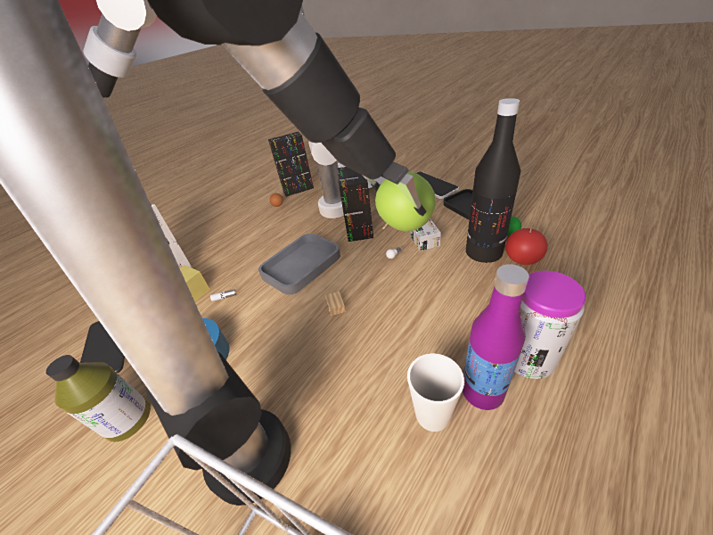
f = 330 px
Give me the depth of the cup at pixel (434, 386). 46.4 centimeters
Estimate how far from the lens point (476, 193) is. 61.4 centimeters
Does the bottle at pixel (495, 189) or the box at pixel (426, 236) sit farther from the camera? the box
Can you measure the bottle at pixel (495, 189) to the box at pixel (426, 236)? 18.0 centimeters
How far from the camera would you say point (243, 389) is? 33.7 centimeters
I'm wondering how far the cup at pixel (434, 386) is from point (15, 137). 46.8 centimeters
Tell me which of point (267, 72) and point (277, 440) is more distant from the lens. point (277, 440)
